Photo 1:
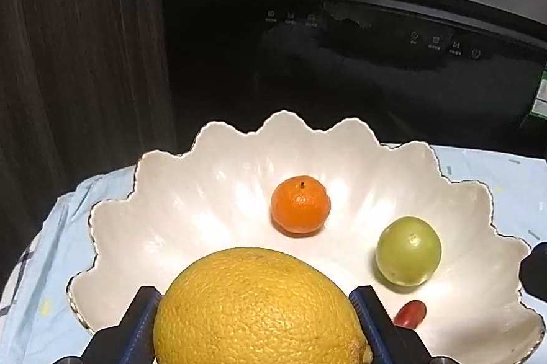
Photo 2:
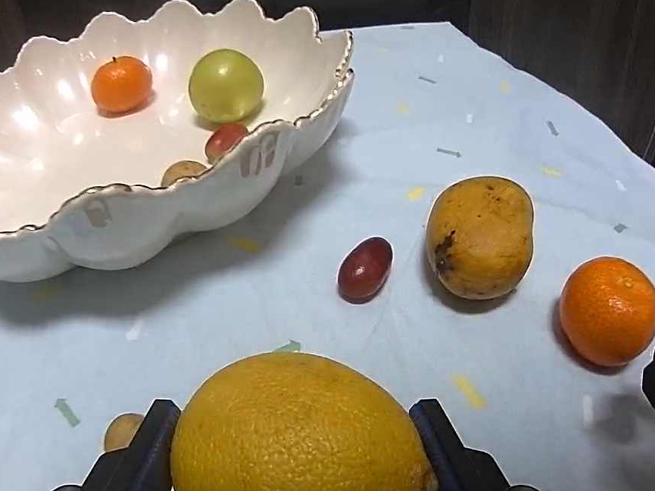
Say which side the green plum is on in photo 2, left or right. left
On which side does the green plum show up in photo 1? right
